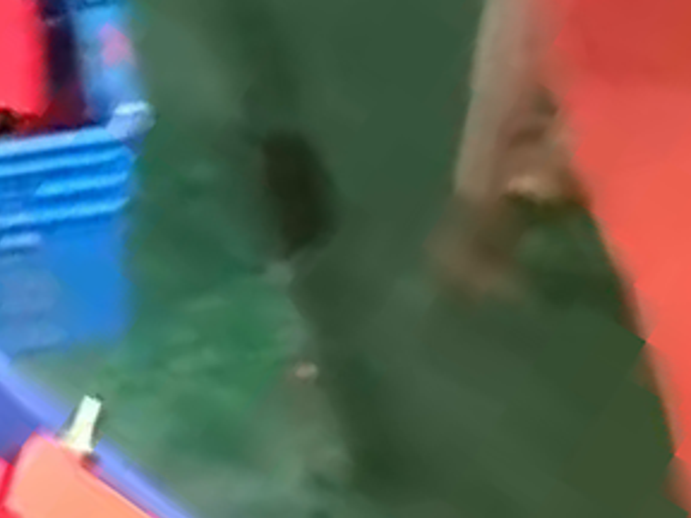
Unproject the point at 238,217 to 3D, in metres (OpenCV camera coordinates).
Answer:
(-0.110, -0.043, 1.543)

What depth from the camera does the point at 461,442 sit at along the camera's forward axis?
1306 mm

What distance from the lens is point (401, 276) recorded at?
1374mm

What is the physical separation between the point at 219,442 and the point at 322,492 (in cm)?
12.2

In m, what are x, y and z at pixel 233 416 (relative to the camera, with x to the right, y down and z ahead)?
(-0.106, 0.148, 1.419)

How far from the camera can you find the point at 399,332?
4.458ft

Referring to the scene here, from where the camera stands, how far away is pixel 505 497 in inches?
50.32

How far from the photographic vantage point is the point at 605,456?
1245 mm

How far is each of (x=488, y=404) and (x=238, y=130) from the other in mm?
470

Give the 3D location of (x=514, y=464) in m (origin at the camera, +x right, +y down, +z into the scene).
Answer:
(0.140, 0.170, 1.281)

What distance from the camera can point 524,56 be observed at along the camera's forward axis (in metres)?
1.211

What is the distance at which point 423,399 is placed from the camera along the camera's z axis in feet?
4.361

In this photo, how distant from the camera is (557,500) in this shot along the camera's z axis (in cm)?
125.6

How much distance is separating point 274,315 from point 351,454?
166 mm

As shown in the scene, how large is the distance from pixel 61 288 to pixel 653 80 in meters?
0.538

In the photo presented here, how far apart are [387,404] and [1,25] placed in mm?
480

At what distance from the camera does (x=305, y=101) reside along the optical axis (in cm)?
174.6
